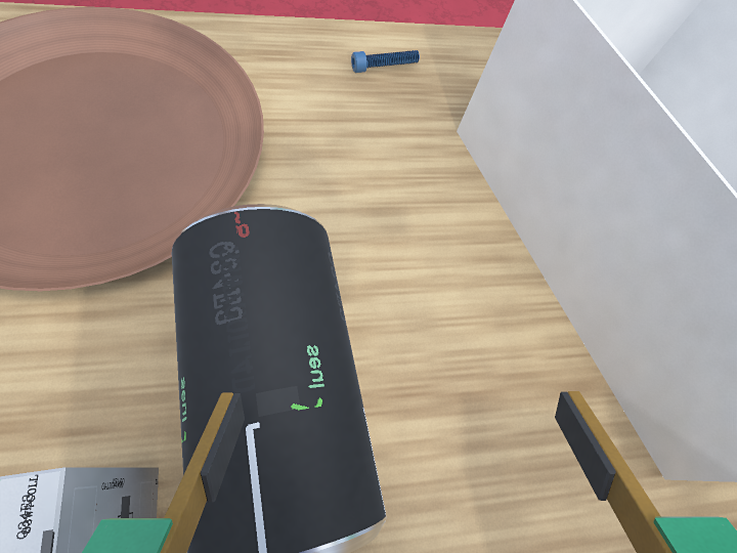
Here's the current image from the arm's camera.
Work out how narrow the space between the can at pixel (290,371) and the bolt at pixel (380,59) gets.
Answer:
around 0.141 m
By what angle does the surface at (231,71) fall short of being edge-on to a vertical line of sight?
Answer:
around 57°
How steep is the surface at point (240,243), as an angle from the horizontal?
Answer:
around 4°
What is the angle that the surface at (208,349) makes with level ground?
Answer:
around 31°
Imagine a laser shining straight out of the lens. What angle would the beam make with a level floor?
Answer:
around 65°
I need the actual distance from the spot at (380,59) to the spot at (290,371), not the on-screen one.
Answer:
around 0.228 m
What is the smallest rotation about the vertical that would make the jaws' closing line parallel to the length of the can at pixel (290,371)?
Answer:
around 78°
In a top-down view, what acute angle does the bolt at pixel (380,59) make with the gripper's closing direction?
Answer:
around 16°
